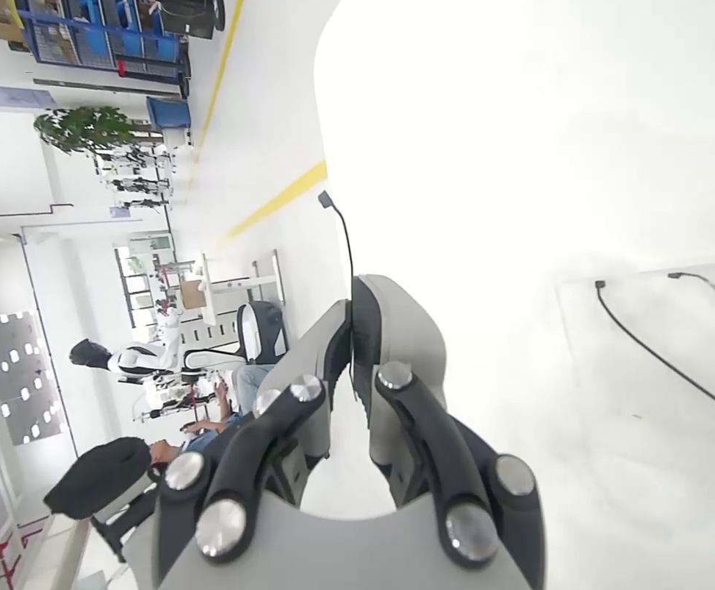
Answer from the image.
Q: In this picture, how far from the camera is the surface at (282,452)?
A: 0.074 m or so.
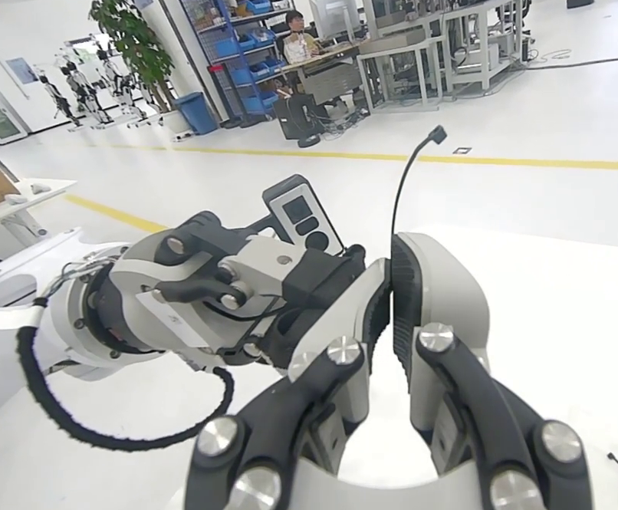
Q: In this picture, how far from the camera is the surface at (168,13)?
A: 4.607 m or so.
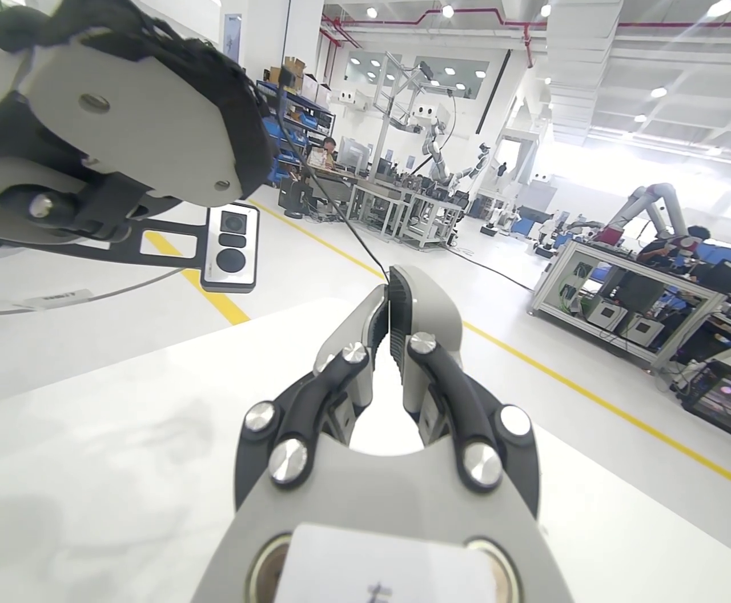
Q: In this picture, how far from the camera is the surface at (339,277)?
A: 2.343 m or so.
